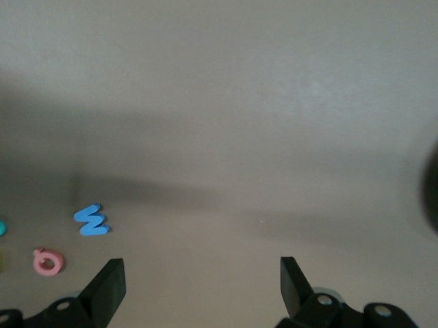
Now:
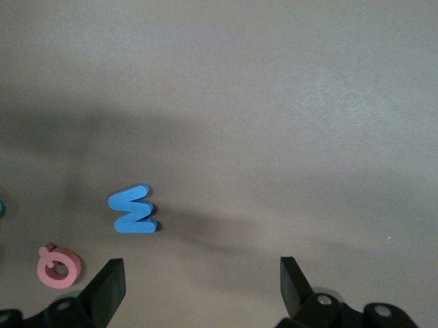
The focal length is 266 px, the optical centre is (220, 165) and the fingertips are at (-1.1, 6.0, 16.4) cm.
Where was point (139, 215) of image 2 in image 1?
[95, 223]
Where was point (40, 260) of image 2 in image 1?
[34, 259]
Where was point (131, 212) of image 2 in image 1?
[90, 222]
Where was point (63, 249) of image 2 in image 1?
[49, 249]
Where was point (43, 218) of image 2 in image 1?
[33, 231]
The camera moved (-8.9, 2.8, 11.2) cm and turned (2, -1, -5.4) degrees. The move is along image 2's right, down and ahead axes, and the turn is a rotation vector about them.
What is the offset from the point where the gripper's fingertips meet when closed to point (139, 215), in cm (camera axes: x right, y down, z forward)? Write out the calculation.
Match in image 1: (95, 223)
Lens distortion: small
Without the rotation = (95, 223) rotated by (-2, 1, 5.4) degrees = (94, 220)
Shift in x = 94 - 139 = -45 px
Pixels from centre = 94 - 220 = -126 px
Depth = (focal length * move right - pixels from centre * move ahead) / shift = (266 * (-8.9) - (-126) * 11.2) / (-45) = (-2367.4 - (-1411.2)) / (-45) = -956.2 / (-45) = 21.2 cm
Right of the camera = (x - centre x) * depth / focal length = (139 - 220) * 21.2 / 266 = -6.5 cm
Down from the camera = (y - centre y) * depth / focal length = (215 - 165) * 21.2 / 266 = 4.0 cm
From the fingertips = (right, down, depth) - fingertips = (-6.5, 4.0, 21.2) - (-1.1, 6.0, 16.4) = (-5.4, -2.0, 4.8) cm
Between the fingers? no
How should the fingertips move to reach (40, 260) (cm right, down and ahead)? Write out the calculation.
Match in image 1: (34, 259)
Lens distortion: small, but there's too little parallax to triangulate reliably
Estimated depth ~ 21.1 cm
Right of the camera ~ -14.5 cm
Down from the camera ~ 7.7 cm
From the fingertips = (right, down, depth) - fingertips = (-14.5, 7.7, 21.1) - (-1.1, 6.0, 16.4) = (-13.4, 1.7, 4.7) cm
Between the fingers? no
